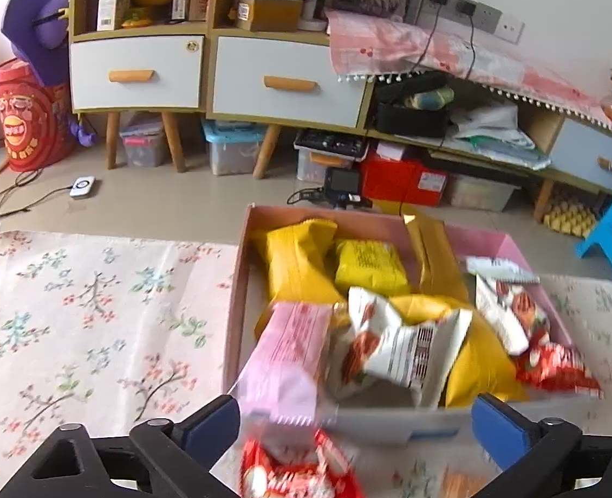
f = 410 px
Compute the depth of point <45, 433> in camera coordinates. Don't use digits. twenty centimetres
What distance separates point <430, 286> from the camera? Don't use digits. twenty-nine centimetres
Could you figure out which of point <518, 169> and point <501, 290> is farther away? point <518, 169>
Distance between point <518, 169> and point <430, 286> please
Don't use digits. ninety-three centimetres
